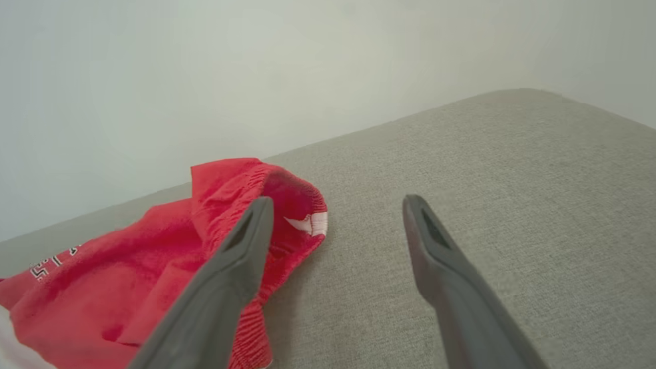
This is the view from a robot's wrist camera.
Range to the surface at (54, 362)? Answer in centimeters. 19.4 centimeters.
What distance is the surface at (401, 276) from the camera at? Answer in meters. 0.217 meters.
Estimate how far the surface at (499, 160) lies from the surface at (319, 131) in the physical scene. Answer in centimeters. 39.3 centimeters.
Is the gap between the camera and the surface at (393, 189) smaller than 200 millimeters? No.
